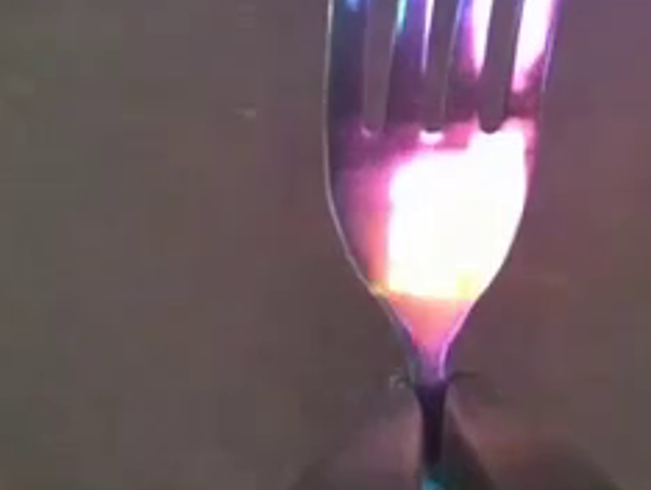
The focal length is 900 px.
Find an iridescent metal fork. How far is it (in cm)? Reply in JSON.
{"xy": [429, 151], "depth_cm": 10.5}
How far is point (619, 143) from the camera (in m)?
0.112
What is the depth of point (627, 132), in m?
0.112
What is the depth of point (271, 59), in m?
0.112
